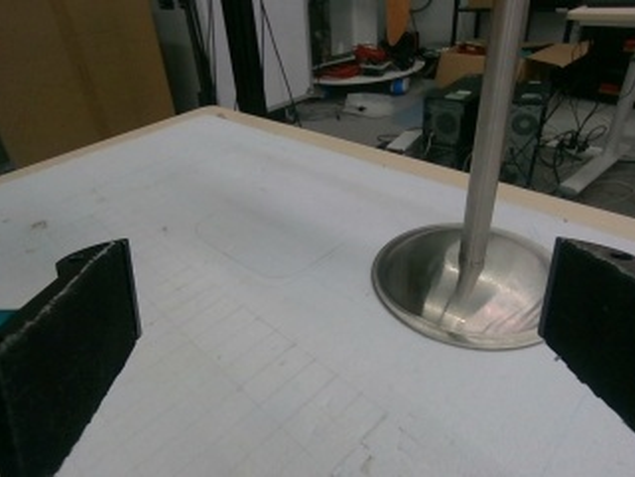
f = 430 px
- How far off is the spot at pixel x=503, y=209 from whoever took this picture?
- 421 millimeters
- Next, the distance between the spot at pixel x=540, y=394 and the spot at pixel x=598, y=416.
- 28 millimeters
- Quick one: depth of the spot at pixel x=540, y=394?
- 252 millimeters
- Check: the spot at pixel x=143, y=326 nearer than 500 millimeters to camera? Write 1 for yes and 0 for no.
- 1
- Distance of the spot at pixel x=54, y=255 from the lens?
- 409 millimeters
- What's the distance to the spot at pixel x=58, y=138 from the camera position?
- 1876 millimeters
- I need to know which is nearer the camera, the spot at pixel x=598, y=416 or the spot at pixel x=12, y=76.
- The spot at pixel x=598, y=416
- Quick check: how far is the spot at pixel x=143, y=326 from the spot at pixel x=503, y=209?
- 337 millimeters
